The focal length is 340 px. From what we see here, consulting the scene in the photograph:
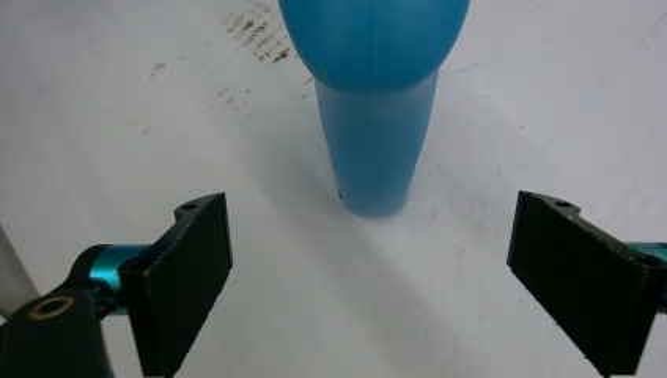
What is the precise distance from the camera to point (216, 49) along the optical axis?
0.917 ft

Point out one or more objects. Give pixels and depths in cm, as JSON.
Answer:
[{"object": "blue bottle", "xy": [375, 101], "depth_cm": 9.4}]

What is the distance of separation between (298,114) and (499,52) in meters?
0.15

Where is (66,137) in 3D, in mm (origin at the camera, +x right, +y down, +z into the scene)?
(-209, -40, 267)

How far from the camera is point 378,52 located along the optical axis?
7.9 centimetres

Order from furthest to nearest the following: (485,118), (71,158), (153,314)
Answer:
1. (71,158)
2. (485,118)
3. (153,314)

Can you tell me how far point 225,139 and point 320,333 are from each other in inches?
5.85

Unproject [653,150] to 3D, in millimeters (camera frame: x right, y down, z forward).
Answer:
(201, -24, 213)

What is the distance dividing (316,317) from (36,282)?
192 mm

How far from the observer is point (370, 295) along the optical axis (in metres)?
0.20

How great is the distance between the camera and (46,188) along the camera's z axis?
253 millimetres

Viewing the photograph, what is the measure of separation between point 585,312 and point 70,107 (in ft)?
1.15

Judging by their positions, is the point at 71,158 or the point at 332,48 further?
the point at 71,158

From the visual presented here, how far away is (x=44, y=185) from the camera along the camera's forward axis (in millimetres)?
254

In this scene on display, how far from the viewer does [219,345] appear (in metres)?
0.20

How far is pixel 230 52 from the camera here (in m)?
0.28

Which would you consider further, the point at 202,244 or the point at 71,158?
the point at 71,158

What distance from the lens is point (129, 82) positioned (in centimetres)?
27.8
